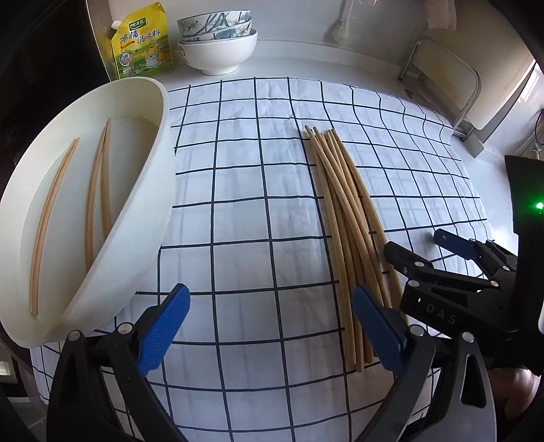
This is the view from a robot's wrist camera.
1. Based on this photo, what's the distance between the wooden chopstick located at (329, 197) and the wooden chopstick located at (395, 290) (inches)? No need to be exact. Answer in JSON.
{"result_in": 4}
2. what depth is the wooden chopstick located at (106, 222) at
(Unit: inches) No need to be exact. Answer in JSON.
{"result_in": 5}
